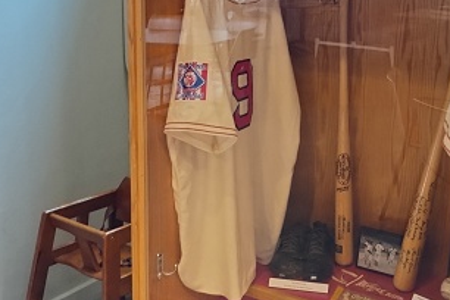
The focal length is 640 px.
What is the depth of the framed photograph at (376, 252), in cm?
200.4
